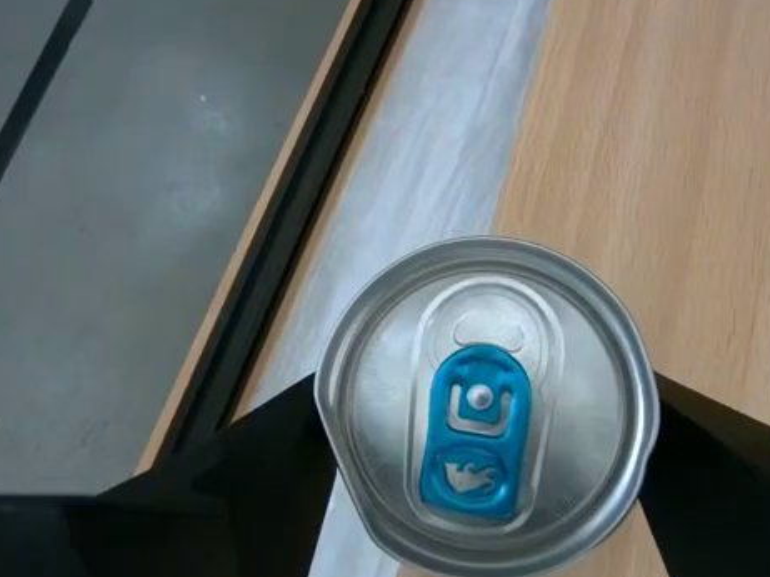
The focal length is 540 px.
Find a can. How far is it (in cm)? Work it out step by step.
Location: (485, 389)
Edges: (336, 460), (645, 354)
Size in the image = √((645 − 336)² + (460 − 354)²) = 327 px
Physical size ≈ 4.7 cm
Depth = focal length × physical size ÷ size in the image = 540 × 4.7 ÷ 327 = 7.8 cm
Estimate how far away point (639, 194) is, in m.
0.220
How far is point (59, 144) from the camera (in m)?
1.285
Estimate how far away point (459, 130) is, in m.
0.281
